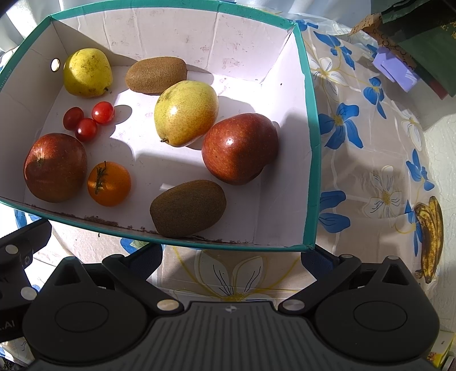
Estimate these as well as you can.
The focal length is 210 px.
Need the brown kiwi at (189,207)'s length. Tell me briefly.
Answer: close to 6.5 cm
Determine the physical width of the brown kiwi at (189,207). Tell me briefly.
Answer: Probably around 4.3 cm.
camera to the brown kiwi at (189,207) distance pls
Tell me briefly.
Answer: 17.0 cm or so.
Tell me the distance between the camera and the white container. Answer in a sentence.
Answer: It's about 20.5 cm away.
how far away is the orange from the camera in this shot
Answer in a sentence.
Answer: It's roughly 16.0 cm from the lens.
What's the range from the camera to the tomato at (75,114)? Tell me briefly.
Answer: Looks like 17.8 cm.
